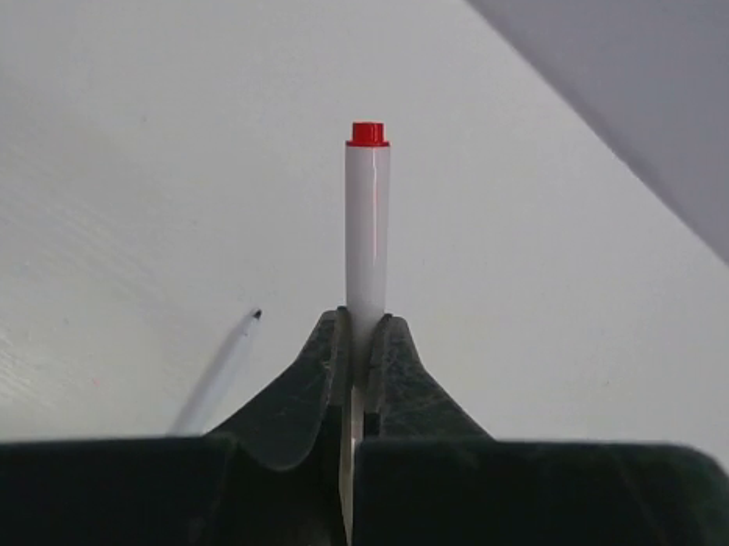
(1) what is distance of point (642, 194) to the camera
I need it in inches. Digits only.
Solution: 20.6
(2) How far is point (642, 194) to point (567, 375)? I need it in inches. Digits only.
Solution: 7.7
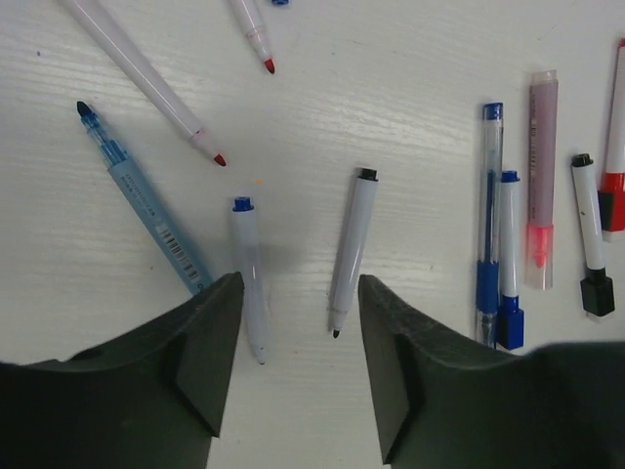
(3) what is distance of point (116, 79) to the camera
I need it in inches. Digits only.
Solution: 5.8
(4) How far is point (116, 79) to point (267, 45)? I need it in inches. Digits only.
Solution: 2.4
